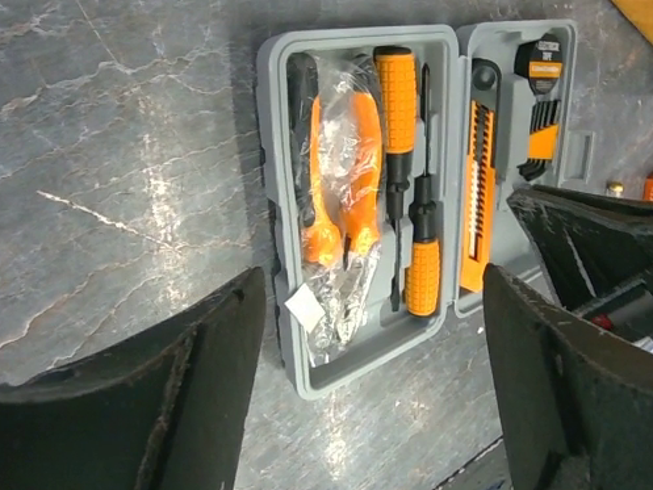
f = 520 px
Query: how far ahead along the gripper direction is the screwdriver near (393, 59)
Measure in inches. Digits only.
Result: 5.9
